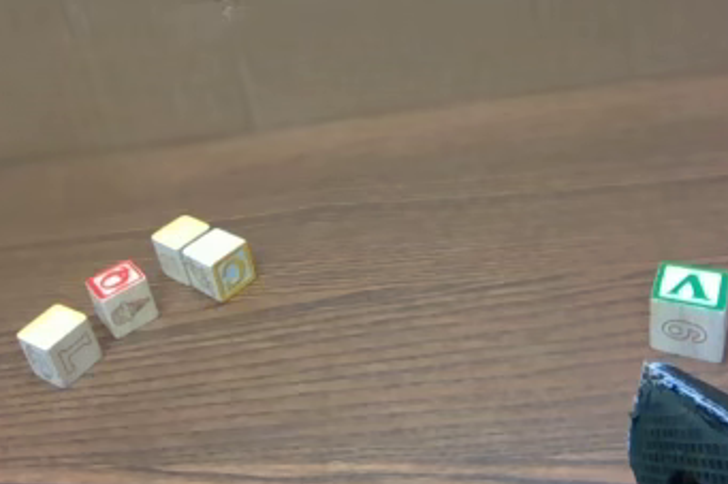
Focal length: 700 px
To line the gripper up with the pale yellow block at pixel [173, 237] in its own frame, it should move 8.0 centimeters to the left and 17.2 centimeters down.
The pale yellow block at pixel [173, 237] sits 36.9 centimeters from the gripper's fingertips.
